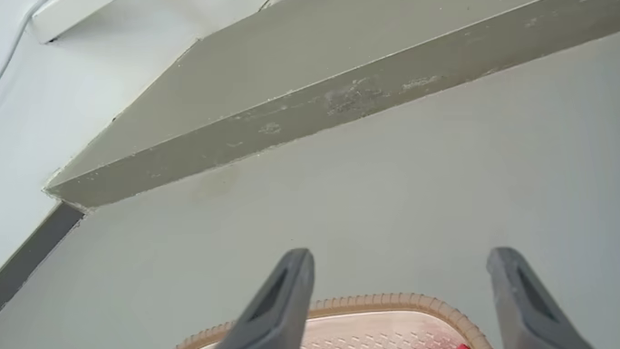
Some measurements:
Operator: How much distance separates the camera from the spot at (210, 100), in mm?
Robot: It's 707 mm away.
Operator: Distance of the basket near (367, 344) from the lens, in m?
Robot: Its depth is about 0.308 m.
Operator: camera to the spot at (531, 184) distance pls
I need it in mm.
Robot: Roughly 411 mm.
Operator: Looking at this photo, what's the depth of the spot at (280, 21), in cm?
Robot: 73.9 cm from the camera.
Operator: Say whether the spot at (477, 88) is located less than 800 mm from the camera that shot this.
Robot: Yep.
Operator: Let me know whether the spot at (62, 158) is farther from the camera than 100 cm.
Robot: Nope.
